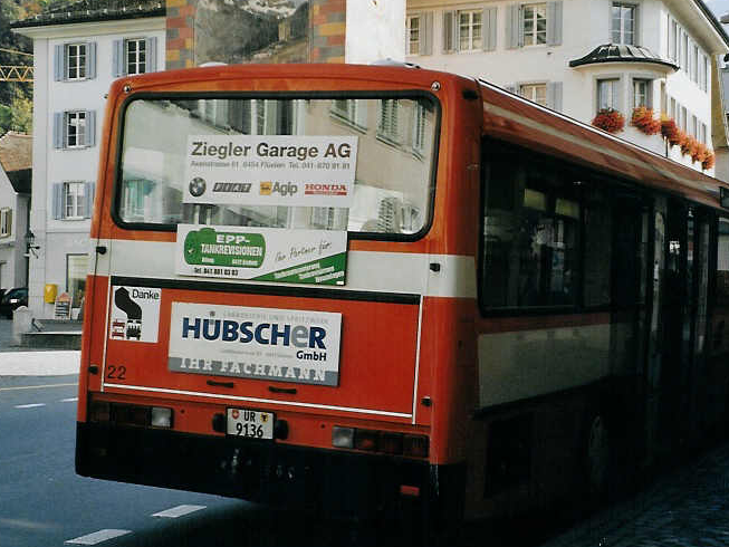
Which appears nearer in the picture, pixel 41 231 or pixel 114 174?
pixel 114 174

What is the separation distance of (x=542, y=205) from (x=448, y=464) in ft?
6.39

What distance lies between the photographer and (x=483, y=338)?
267 inches

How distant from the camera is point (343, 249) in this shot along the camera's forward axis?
673cm

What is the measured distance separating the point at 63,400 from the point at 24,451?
20.0 ft

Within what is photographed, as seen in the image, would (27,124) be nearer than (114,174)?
No

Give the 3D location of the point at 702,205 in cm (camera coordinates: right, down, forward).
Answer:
(336, -67, 1235)

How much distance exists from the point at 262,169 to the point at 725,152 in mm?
59810

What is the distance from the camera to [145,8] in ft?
171

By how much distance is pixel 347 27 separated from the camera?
31.0 metres

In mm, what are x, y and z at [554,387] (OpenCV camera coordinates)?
(1209, 729, 7946)

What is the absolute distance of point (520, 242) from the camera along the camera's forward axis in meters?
7.36

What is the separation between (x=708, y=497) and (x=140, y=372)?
447 cm

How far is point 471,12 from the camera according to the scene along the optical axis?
159 ft

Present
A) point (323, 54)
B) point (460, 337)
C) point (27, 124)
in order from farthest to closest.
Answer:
point (27, 124), point (323, 54), point (460, 337)

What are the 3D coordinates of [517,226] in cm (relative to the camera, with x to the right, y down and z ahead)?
(89, -28, 730)

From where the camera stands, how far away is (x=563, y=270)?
8.08 m

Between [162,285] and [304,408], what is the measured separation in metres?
1.17

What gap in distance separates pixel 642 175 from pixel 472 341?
3.83 metres

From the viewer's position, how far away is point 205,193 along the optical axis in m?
7.12

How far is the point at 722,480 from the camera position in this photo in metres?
10.2

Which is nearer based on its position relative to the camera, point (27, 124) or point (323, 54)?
point (323, 54)

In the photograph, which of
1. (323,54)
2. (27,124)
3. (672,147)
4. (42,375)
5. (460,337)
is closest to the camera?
(460,337)
